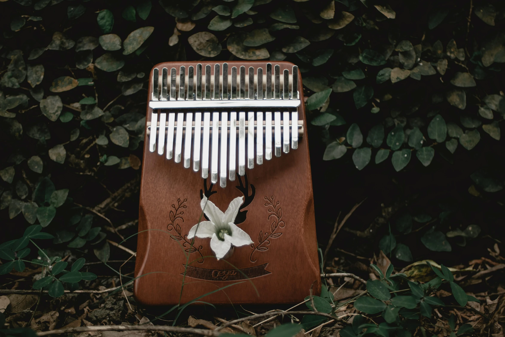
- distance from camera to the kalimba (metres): 0.313
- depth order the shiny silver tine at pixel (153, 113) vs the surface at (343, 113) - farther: surface at (343, 113)
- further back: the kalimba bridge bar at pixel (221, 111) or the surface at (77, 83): surface at (77, 83)
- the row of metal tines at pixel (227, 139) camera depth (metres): 0.301
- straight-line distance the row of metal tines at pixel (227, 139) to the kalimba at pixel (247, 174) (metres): 0.033
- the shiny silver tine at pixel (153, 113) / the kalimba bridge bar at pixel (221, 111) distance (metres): 0.052
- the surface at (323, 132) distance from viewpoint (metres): 0.369
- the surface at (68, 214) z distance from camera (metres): 0.371
